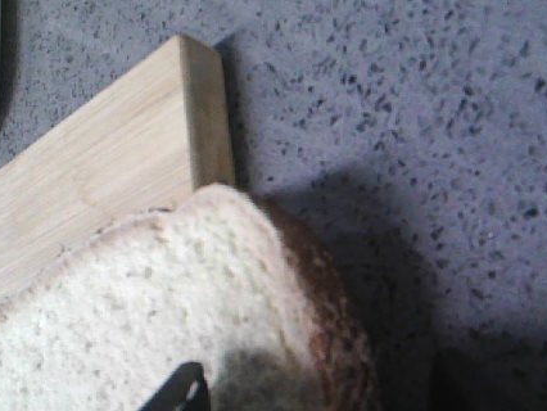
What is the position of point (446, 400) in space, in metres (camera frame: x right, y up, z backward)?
(0.027, -0.031, -0.098)

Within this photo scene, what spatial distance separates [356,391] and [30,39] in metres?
0.257

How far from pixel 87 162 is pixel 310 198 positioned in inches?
3.39

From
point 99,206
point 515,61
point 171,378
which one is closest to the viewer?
point 171,378

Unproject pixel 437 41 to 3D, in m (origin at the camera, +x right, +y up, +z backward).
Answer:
(0.039, 0.039, -0.151)

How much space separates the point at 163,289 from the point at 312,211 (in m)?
0.044

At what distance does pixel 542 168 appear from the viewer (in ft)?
0.414

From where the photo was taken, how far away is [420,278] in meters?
0.139

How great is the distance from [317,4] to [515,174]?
8.1 cm

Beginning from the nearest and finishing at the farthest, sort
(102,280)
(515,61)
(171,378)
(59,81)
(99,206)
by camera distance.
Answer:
1. (171,378)
2. (515,61)
3. (102,280)
4. (99,206)
5. (59,81)

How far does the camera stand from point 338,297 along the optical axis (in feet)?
0.395

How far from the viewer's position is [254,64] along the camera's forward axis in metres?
0.194

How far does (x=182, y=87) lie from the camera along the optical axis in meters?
0.186

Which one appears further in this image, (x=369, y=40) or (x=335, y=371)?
(x=369, y=40)

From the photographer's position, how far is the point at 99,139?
213 millimetres

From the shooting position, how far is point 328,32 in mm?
176

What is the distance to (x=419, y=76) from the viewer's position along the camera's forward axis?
15.2 cm

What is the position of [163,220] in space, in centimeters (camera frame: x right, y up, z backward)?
(-2.5, -0.4, -14.9)

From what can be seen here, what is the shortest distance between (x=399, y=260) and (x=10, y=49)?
25.0cm

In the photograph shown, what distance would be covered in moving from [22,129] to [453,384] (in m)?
0.247

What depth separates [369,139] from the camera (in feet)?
0.518

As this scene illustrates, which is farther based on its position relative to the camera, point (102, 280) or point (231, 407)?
point (102, 280)
